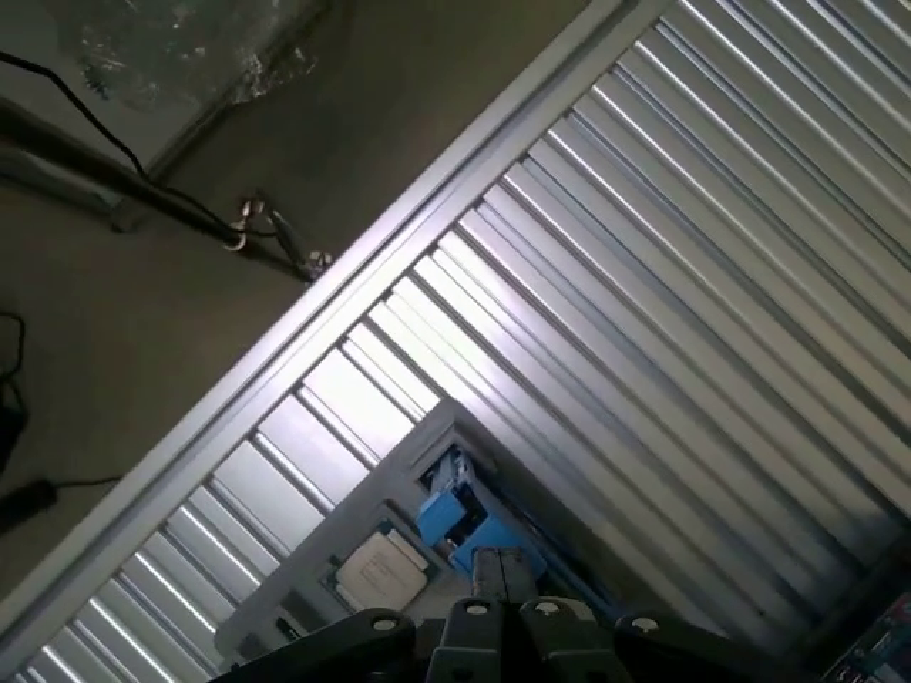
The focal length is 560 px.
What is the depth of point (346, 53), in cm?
118.3
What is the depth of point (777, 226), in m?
0.34
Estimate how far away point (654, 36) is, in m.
0.35
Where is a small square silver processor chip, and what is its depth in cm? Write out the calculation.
Location: (380, 569)
Endpoints: (352, 606), (412, 546)
Apparent span = sqrt((412 - 352)**2 + (606 - 546)**2) = 85 px
Physical span ~ 4.9 cm
Distance from the camera = focal length * physical span / apparent span = 560 * 4.9 / 85 = 32.3 cm
